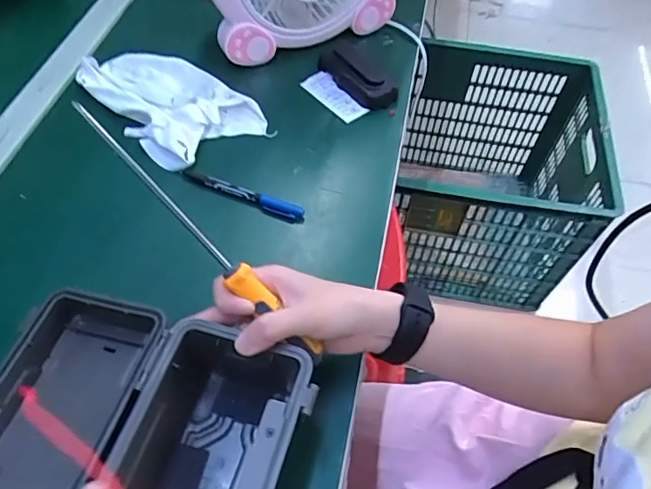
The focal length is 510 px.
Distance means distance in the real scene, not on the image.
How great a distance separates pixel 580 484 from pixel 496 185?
3.325ft

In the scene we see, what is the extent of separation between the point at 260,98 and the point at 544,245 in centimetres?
68.2

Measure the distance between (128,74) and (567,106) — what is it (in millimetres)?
968

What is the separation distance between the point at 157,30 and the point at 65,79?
0.148 m

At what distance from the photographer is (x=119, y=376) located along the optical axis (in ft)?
1.201

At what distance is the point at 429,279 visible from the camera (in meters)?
1.196

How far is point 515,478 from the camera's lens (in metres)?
0.440

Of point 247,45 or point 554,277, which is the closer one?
point 247,45

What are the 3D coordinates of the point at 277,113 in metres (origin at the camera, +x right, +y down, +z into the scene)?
(-0.055, -0.147, 0.575)

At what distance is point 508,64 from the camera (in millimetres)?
1068

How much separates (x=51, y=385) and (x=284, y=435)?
0.181 m

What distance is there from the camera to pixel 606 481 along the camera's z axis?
28.7cm

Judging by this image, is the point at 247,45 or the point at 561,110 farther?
the point at 561,110

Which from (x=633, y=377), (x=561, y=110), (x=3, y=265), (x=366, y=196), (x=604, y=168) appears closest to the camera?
(x=633, y=377)

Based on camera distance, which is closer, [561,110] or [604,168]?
[604,168]

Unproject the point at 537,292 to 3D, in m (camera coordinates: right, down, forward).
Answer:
(0.476, 0.109, 1.146)

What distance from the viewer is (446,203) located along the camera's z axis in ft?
3.120

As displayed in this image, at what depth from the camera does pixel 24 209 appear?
1.953 ft

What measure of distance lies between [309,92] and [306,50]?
6.8 centimetres

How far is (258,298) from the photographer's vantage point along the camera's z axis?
0.360 metres

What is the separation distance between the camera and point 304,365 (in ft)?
1.116

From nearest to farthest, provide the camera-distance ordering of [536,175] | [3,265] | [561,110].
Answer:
[3,265], [561,110], [536,175]

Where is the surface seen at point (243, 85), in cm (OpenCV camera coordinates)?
(-9.6, -18.8, 60.2)
